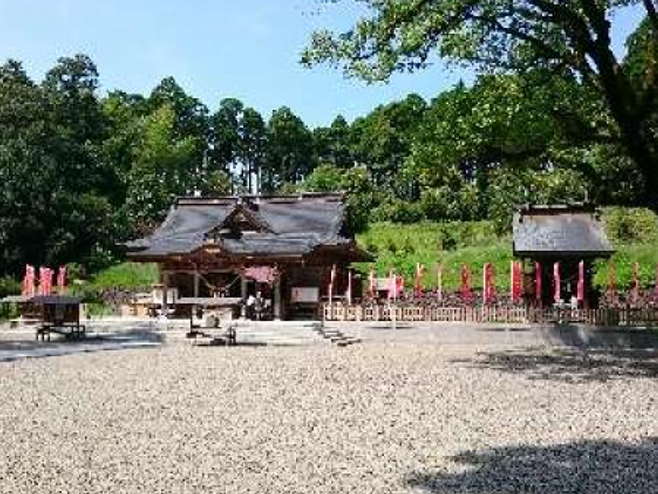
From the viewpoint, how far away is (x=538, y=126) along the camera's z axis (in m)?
17.9

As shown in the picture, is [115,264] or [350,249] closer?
[350,249]

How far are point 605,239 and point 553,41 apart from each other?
13290 mm

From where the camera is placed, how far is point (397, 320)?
28.4 metres

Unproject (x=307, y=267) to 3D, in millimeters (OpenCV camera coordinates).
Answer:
(-1080, 1002, 36644)

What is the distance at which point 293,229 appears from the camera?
129 ft

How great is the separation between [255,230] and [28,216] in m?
20.2

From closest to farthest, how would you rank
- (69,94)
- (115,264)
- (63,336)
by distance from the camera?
(63,336)
(115,264)
(69,94)

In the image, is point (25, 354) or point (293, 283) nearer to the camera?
point (25, 354)

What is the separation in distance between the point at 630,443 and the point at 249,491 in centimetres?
509

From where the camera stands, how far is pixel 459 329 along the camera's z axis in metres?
26.2

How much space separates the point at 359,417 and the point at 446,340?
586 inches

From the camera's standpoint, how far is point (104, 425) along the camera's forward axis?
10.4m

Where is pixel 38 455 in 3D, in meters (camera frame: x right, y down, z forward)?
(-3.34, 2.40, 8.54)

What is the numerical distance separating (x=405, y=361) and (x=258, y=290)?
58.3ft

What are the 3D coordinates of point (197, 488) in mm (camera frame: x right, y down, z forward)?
(-1263, 2314, 7157)

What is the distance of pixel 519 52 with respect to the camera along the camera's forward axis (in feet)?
60.7

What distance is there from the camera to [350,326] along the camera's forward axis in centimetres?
2834

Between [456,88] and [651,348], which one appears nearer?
[456,88]

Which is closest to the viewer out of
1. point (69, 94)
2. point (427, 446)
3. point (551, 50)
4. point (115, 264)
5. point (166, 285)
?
point (427, 446)

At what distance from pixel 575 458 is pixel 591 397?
5.07 metres

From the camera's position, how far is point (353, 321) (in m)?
29.5

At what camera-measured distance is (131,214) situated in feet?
195
